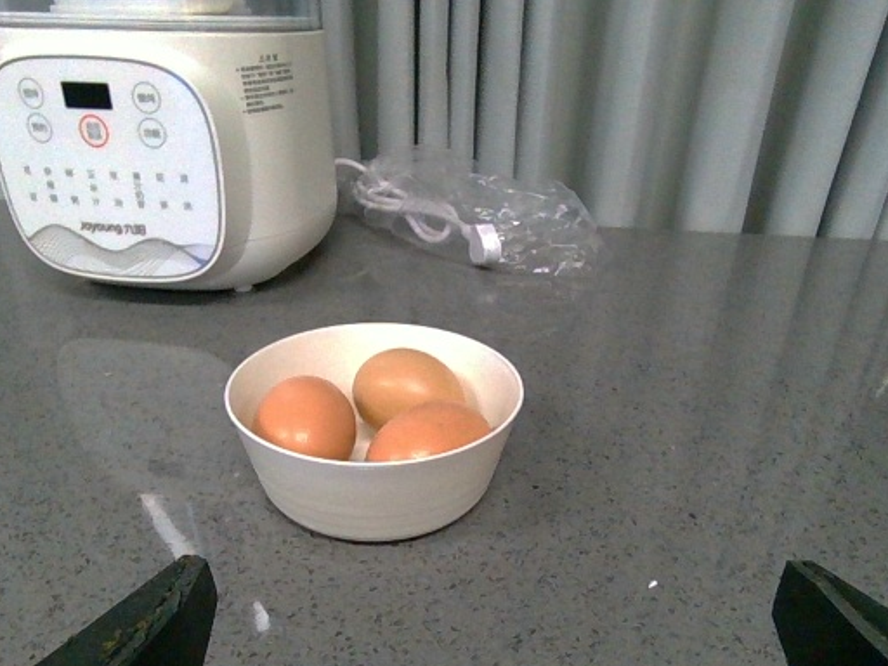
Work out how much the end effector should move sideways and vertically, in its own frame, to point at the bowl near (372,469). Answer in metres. The gripper should go 0.027m left and 0.061m down.
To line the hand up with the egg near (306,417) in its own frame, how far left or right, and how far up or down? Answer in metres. Move the gripper 0.056m left and 0.066m down.
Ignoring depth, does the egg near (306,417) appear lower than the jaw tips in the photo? No.
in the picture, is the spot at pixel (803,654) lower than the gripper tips Yes.
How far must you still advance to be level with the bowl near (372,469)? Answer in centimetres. About 11.9cm, forward only.
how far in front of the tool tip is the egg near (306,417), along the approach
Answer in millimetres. Roughly 163mm ahead of the tips.
